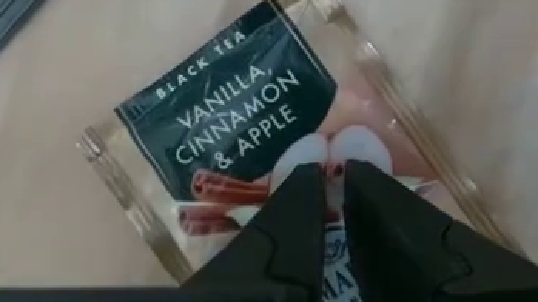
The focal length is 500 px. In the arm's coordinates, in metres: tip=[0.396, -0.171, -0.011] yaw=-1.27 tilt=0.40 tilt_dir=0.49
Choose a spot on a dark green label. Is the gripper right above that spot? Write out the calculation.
Dark green label: at (242, 99)
Going straight down, the gripper lands at: (329, 173)
Gap right in the picture ≈ -0.019 m
Gap up in the picture ≈ 0.016 m
Picture right, in the arm's axes = (cos(yaw), sin(yaw)) = (cos(-1.27), sin(-1.27)) = (0.296, -0.955)
Picture up, in the arm's axes = (-sin(yaw), cos(yaw)) = (0.955, 0.296)
Move = gap right · picture right + gap up · picture up = -0.019 · (0.296, -0.955) + 0.016 · (0.955, 0.296) = (0.010, 0.023) m
Target = tip + move = (0.396, -0.171) + (0.010, 0.023) = (0.406, -0.148) m
Distance to move = √(0.010² + 0.023²) = 0.025 m
Lined up (within 0.02 m)? 0.025 ≥ 0.02, so no
